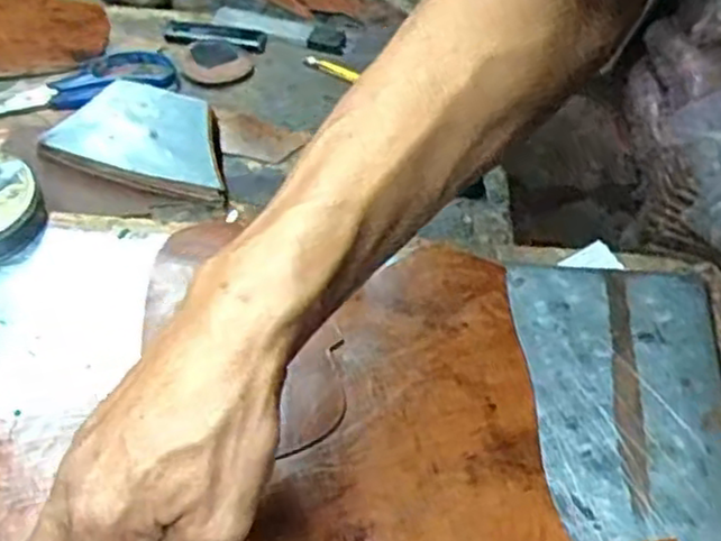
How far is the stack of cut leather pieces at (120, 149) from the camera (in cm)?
56.2
